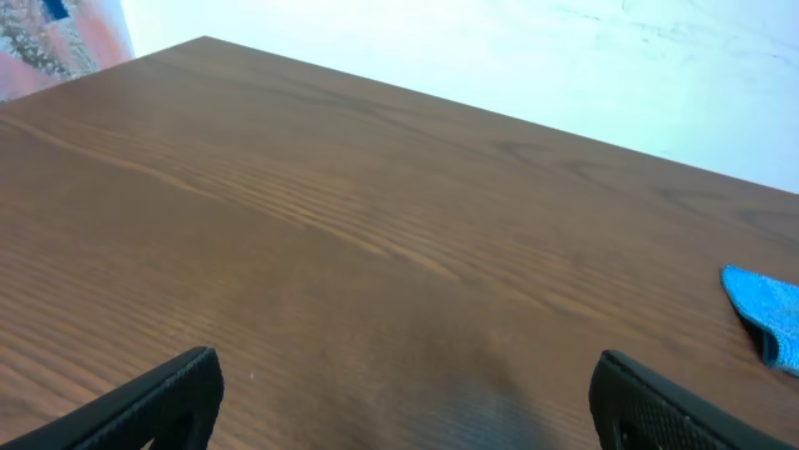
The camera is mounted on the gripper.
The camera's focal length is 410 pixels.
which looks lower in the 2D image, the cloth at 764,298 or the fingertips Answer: The fingertips.
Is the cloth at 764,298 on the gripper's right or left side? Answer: Right.
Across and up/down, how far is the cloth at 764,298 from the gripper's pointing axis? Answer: Right: 318 millimeters, then down: 140 millimeters.
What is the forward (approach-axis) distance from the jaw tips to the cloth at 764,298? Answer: 219 millimeters.
